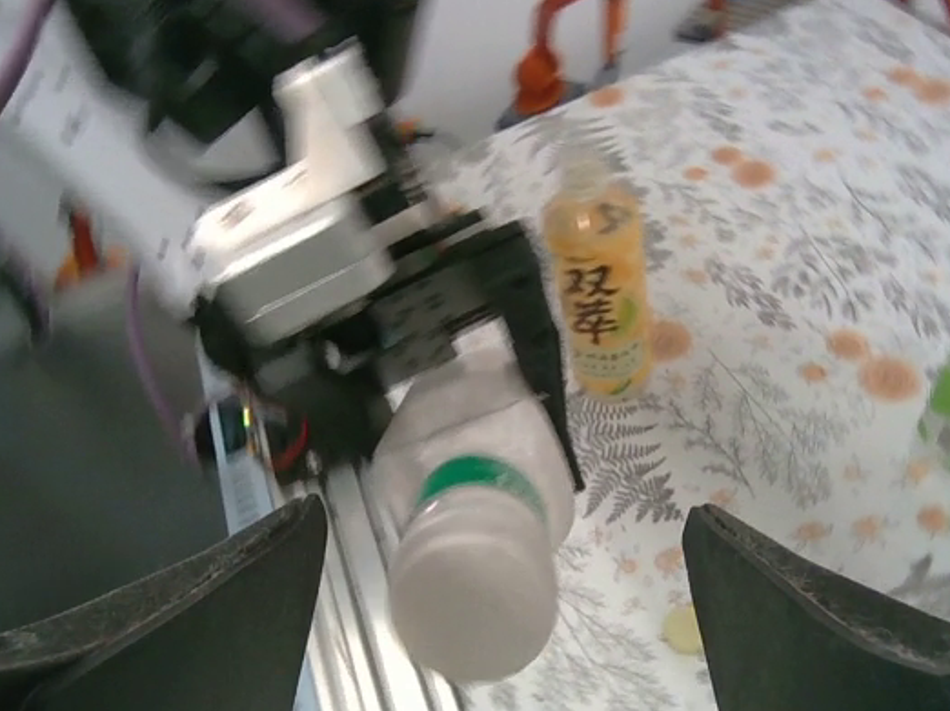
> Please work out how wide the white cap near (x=474, y=571) is.
3.8cm
> Looking at this photo, what's the depth of the amber-yellow bottle?
42.6cm
